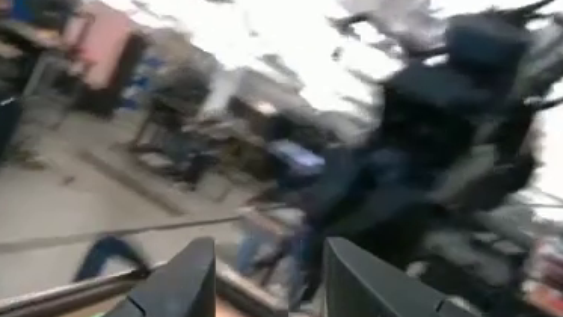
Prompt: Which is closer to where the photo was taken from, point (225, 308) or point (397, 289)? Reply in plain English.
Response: Looks like point (397, 289).

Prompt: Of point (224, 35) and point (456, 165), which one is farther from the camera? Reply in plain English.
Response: Point (224, 35) is more distant.

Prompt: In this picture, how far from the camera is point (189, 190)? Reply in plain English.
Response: 5.27 m or so.

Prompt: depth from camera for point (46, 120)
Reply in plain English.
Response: 4.85 m from the camera.

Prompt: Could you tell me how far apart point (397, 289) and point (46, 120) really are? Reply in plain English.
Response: Best guess: 5.39 m.

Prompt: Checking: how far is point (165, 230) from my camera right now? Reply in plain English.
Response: The camera is 4.13 m from point (165, 230).

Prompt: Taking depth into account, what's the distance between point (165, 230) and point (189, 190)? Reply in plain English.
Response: ~1.17 m

